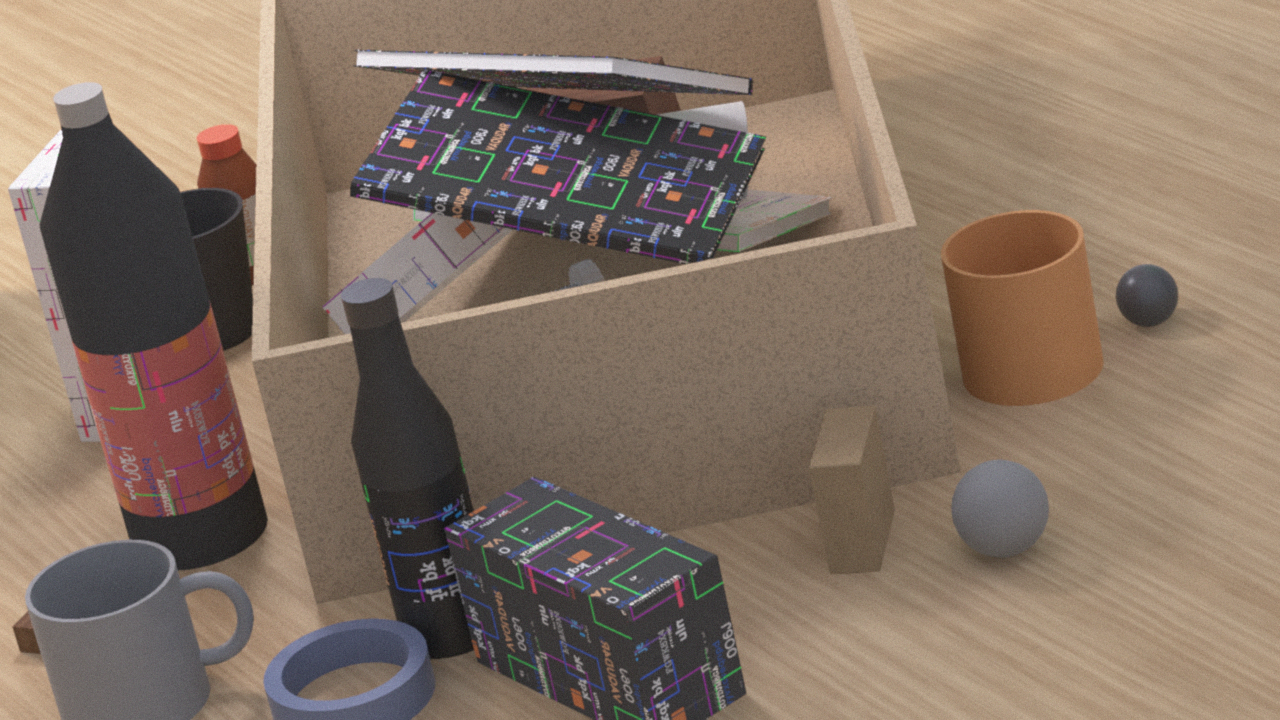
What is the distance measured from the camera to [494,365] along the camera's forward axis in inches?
96.75

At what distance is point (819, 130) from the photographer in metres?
2.98

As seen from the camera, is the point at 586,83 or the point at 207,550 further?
the point at 586,83

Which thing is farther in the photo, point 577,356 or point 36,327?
point 36,327

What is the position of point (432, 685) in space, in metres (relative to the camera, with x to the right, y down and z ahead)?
(-0.120, 0.189, 2.405)

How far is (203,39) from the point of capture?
3.37 meters

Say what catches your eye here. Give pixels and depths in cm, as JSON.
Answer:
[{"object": "book", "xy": [561, 168], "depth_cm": 265.9}, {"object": "bottle", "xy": [147, 341], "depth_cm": 251.7}]

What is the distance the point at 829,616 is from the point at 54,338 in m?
0.62

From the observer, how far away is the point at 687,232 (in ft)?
8.54

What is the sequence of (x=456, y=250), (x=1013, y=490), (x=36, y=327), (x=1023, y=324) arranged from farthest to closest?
(x=36, y=327), (x=456, y=250), (x=1023, y=324), (x=1013, y=490)

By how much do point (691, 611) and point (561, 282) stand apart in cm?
58.5

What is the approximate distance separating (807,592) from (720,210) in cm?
31.3

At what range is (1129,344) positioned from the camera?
2615 mm

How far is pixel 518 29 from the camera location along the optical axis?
9.834ft

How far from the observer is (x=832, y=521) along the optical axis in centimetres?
241.8

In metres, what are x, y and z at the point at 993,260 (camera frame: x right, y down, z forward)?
(0.223, -0.063, 2.617)

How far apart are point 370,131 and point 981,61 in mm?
450

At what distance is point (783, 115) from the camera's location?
301.3cm
